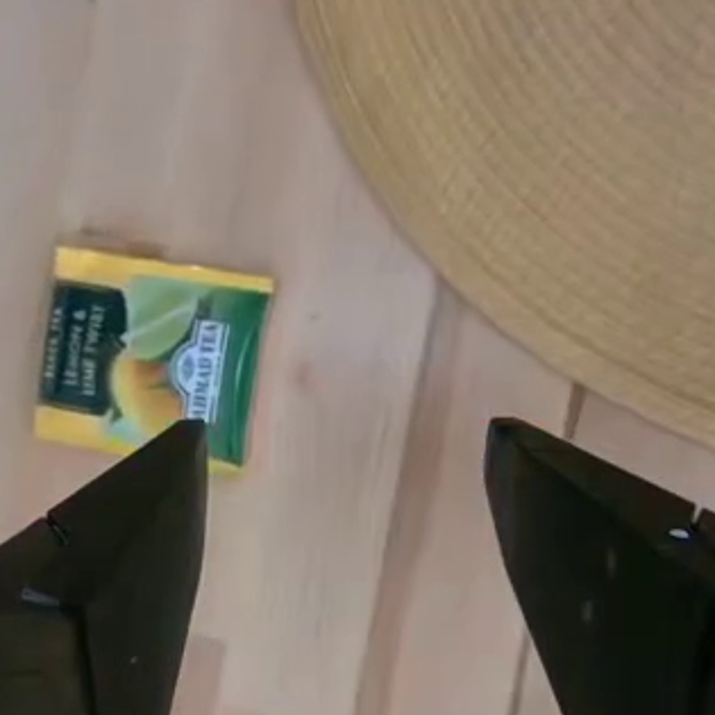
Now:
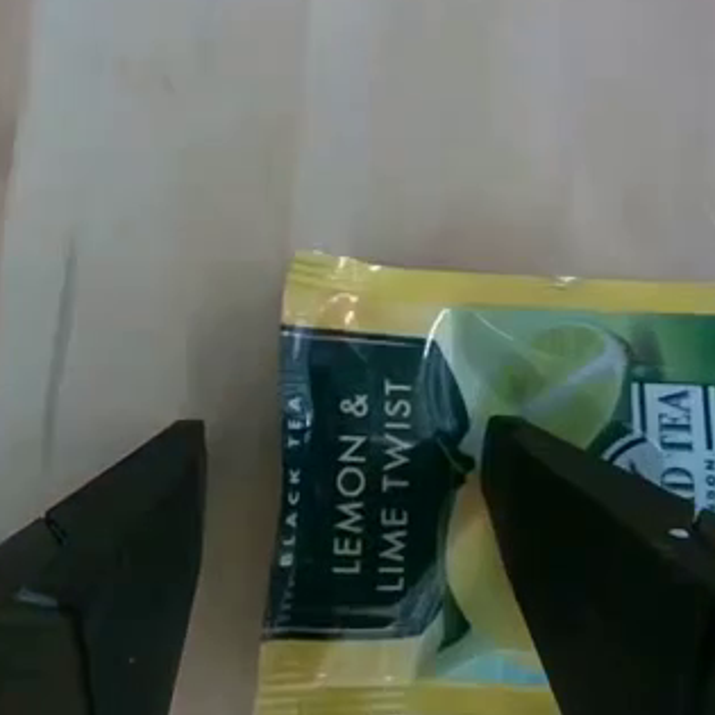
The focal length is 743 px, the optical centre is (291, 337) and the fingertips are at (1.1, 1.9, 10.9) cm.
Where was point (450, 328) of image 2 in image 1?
[127, 284]
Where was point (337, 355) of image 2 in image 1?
[76, 291]
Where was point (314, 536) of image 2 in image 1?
[58, 366]
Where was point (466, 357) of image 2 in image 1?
[131, 298]
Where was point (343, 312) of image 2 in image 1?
[82, 273]
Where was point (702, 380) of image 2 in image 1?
[225, 320]
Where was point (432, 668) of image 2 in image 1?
[108, 429]
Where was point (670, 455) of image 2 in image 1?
[203, 352]
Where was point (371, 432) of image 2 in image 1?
[86, 326]
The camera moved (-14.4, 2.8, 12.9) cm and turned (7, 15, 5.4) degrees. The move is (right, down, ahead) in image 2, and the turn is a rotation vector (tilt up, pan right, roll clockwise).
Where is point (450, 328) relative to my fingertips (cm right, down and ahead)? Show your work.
Same point in image 1: (127, 284)
Lens distortion: small
With the camera's turn undone = (127, 284) rotated by (-7, -15, -5.4) degrees = (-95, 402)
Parallax in x = -95 - 450 = -545 px
Pixels from centre = -95 - 291 = -386 px
Depth = (focal length * move right - pixels from centre * move ahead) / parallax = (743 * (-14.4) - (-386) * 12.9) / (-545) = (-10699.2 - (-4979.4)) / (-545) = -5719.8 / (-545) = 10.5 cm
Right of the camera = (x - centre x) * depth / focal length = (450 - 291) * 10.5 / 743 = 2.2 cm
Down from the camera = (y - centre y) * depth / focal length = (328 - 337) * 10.5 / 743 = -0.1 cm
Offset = (right, down, depth) - fingertips = (2.2, -0.1, 10.5) - (1.1, 1.9, 10.9) = (1.1, -2.0, -0.4) cm
If I closed now, would that point be between the fingertips? no
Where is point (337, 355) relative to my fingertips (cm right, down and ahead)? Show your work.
Same point in image 1: (76, 291)
Lens distortion: small
With the camera's turn undone = (76, 291) rotated by (-7, -15, -5.4) degrees = (-158, 415)
Parallax in x = -158 - 337 = -495 px
Pixels from centre = -158 - 291 = -449 px
Depth = (focal length * move right - pixels from centre * move ahead) / parallax = (743 * (-14.4) - (-449) * 12.9) / (-495) = (-10699.2 - (-5792.1)) / (-495) = -4907.1 / (-495) = 9.9 cm
Right of the camera = (x - centre x) * depth / focal length = (337 - 291) * 9.9 / 743 = 0.6 cm
Down from the camera = (y - centre y) * depth / focal length = (355 - 337) * 9.9 / 743 = 0.2 cm
Offset = (right, down, depth) - fingertips = (0.6, 0.2, 9.9) - (1.1, 1.9, 10.9) = (-0.5, -1.7, -1.0) cm
If I closed now, would that point be between the fingertips? no
